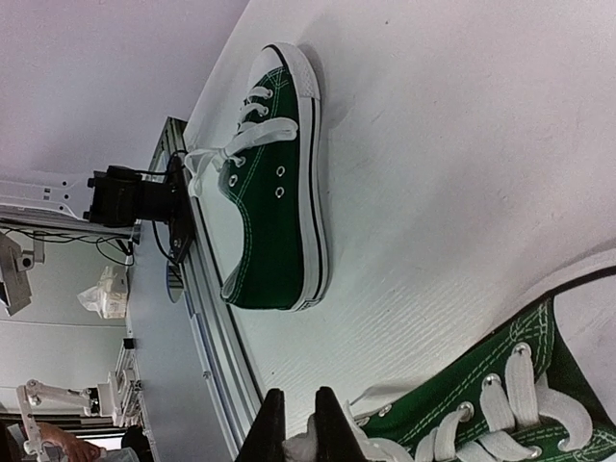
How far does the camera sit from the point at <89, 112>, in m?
About 0.516 meters.

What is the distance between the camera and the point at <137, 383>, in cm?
About 68.3 centimeters.

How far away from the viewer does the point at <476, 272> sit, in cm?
About 16.5 centimeters.

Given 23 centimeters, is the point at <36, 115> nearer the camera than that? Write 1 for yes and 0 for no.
0

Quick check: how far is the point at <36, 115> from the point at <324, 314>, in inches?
About 24.8 inches.

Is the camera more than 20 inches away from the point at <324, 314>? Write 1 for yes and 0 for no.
0

